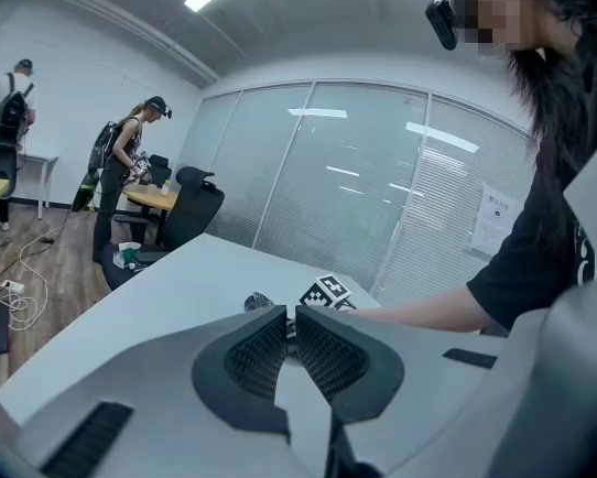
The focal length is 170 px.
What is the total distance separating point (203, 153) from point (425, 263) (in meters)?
2.694

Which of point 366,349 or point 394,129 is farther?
point 394,129

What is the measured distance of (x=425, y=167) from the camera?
38.43 inches

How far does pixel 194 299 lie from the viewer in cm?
38.2

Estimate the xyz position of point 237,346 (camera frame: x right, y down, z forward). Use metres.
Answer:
(-0.028, 0.051, 0.068)

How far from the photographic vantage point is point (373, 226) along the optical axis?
114.0 centimetres

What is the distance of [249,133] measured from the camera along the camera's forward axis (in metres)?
1.580

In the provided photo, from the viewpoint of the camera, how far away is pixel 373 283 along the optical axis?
113.7cm

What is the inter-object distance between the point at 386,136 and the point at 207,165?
2.012m

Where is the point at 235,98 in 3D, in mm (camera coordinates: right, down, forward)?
(-836, -1885, 1700)

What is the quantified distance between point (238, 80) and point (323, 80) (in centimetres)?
138.3

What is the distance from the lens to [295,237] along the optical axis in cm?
137.3

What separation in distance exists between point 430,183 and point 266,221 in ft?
4.430

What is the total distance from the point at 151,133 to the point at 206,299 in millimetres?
2887

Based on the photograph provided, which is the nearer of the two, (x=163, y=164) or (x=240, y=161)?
(x=240, y=161)

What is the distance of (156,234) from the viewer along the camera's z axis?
1520 millimetres

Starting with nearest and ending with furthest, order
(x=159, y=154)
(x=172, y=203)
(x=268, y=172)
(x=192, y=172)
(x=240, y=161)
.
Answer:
(x=192, y=172) → (x=172, y=203) → (x=268, y=172) → (x=240, y=161) → (x=159, y=154)

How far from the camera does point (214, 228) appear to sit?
175.4cm

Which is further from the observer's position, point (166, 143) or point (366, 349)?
point (166, 143)

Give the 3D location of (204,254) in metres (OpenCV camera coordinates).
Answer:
(-0.386, 0.071, 0.626)

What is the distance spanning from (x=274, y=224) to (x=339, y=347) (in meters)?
1.407

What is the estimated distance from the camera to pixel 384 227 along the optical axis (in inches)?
43.72

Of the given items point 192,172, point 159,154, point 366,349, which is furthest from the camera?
point 159,154
